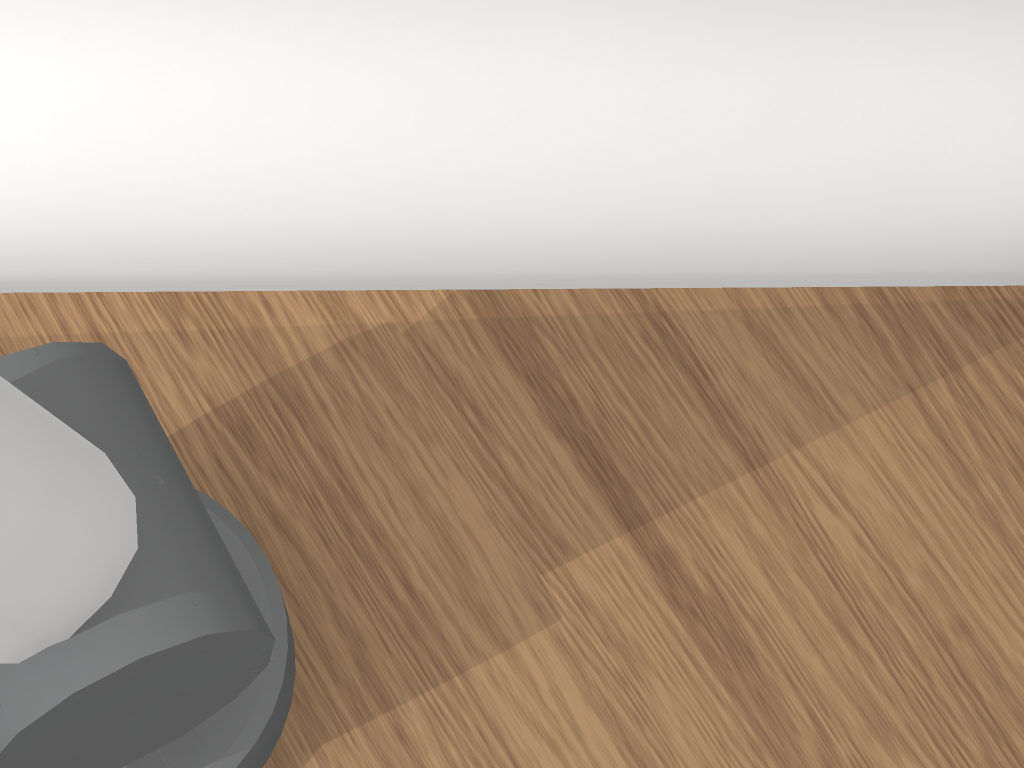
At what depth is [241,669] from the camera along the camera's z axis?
68.2 cm

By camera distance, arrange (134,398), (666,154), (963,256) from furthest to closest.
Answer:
(134,398)
(963,256)
(666,154)

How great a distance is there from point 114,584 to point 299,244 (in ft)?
0.867

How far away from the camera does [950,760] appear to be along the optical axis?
2.519 feet

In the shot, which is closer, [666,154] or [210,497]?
[666,154]

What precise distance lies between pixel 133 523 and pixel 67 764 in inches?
2.83

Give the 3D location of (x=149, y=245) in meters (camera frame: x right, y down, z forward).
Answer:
(-0.053, -0.020, 0.384)

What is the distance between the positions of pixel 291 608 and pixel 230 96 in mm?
425

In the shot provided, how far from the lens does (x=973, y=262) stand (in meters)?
0.435

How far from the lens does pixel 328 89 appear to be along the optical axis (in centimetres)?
38.0

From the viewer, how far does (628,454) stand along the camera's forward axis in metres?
0.802

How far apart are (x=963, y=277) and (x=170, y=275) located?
0.136 meters

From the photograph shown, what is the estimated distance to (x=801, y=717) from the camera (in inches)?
30.42

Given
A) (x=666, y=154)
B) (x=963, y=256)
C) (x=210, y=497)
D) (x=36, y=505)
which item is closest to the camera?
(x=666, y=154)

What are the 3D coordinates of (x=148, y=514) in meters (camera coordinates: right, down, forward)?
(-0.090, 0.032, 0.655)

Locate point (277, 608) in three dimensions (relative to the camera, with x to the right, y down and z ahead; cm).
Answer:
(-6.7, 6.4, 75.1)

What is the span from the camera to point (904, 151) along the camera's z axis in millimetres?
414

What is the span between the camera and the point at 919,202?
1.375 ft

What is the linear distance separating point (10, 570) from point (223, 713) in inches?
6.48

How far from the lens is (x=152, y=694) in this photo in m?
0.662

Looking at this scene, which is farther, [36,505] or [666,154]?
[36,505]
